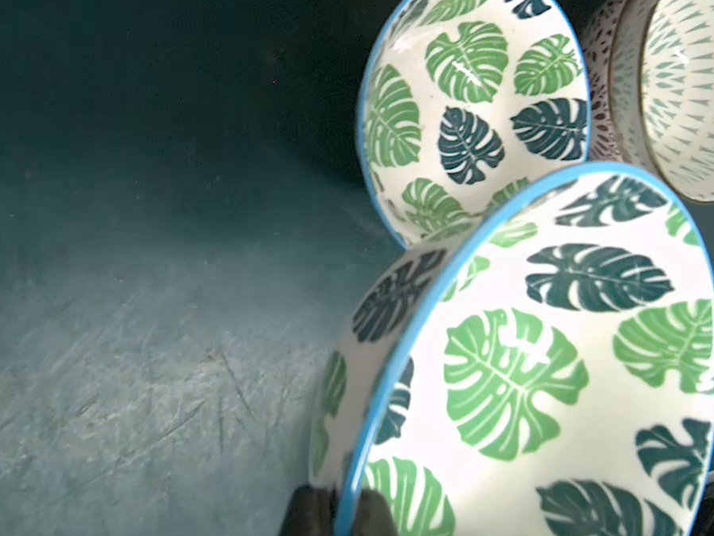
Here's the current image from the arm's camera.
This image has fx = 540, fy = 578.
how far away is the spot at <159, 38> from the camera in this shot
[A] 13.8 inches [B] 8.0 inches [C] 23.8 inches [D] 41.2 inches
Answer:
[B] 8.0 inches
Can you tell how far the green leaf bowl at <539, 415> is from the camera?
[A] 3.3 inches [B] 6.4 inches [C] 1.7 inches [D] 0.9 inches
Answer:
[B] 6.4 inches
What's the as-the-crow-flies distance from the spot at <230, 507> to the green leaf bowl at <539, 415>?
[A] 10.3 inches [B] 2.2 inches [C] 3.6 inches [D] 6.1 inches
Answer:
[D] 6.1 inches
